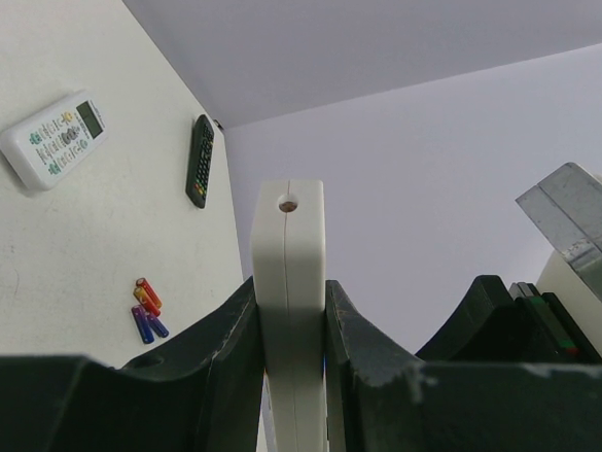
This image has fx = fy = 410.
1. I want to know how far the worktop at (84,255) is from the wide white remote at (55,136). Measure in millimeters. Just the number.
106
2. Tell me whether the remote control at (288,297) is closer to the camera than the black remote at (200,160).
Yes.
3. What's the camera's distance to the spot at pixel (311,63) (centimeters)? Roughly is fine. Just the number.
81
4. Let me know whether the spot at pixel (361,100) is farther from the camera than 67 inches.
No.
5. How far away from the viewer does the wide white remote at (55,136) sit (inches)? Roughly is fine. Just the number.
13
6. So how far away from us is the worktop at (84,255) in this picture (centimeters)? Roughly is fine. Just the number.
37
